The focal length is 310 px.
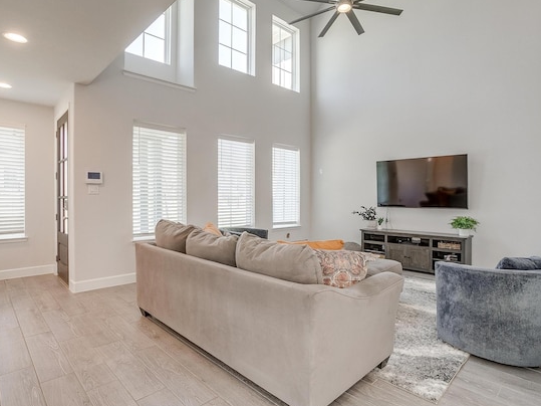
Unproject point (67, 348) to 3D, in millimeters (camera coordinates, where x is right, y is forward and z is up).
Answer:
(-1578, 2383, -1127)

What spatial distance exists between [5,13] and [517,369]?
442 centimetres

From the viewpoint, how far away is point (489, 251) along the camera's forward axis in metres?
4.72

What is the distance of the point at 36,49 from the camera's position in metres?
2.80

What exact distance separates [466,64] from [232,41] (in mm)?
3836

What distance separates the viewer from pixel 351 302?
1.69 m

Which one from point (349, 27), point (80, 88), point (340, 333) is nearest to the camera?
point (340, 333)

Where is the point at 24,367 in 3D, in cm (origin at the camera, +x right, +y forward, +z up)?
(-170, 210, -113)

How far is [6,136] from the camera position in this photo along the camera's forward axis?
4274mm

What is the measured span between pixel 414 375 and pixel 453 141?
408 centimetres

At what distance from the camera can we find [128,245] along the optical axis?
4225mm

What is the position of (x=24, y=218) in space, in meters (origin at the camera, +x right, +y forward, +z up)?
(-3.59, 4.44, -0.22)

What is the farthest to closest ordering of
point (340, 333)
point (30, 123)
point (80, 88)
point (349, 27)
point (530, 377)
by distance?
point (349, 27), point (30, 123), point (80, 88), point (530, 377), point (340, 333)

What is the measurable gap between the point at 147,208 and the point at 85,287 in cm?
128

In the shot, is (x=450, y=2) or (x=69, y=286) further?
(x=450, y=2)

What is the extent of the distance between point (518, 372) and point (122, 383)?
103 inches

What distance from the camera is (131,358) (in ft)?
7.38

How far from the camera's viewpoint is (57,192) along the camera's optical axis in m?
4.57

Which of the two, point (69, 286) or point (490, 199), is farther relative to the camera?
point (490, 199)

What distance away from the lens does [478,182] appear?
4775 millimetres

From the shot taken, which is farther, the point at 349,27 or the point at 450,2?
the point at 349,27

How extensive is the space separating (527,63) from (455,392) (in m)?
4.59

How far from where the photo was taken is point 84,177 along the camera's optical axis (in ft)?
12.5
